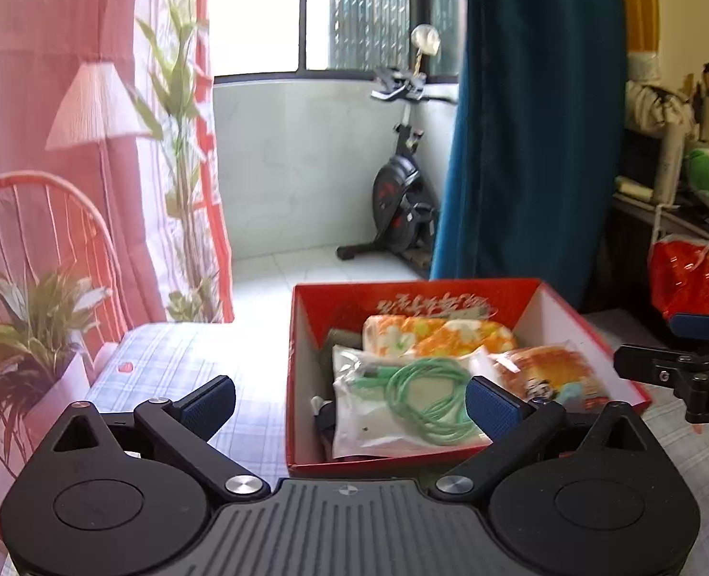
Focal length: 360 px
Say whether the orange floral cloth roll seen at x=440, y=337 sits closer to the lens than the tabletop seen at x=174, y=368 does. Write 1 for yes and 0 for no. 1
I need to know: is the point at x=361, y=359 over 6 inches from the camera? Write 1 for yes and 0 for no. 1
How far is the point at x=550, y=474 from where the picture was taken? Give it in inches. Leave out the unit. 2
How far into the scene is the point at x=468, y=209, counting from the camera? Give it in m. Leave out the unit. 0.51
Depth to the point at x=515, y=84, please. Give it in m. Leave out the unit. 0.41
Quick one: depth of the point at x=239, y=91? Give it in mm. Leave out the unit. 1624
